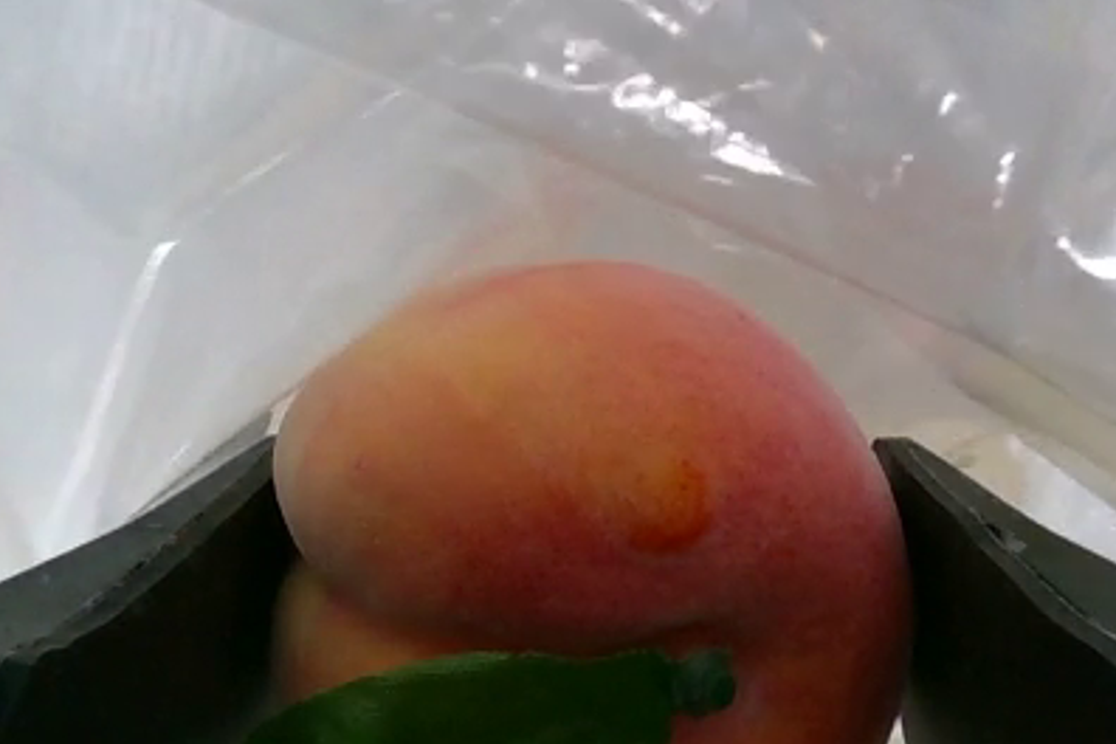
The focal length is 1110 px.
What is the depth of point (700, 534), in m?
0.099
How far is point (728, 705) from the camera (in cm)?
10.0
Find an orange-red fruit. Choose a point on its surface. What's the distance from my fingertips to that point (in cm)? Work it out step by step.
Where the fingertips would meet: pixel (592, 458), depth ≈ 14.9 cm
Orange-red fruit: pixel (573, 460), depth ≈ 9.9 cm
Ahead = object depth − fingertip depth = 9.9 − 14.9 = -5.0 cm
Right of the fingertips ≈ 0.0 cm
Down from the fingertips ≈ -0.7 cm
Distance = √(ahead² + right² + down²) = √((-5.0)² + 0.0² + (-0.7)²) = 5.0 cm
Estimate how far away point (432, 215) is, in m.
0.223
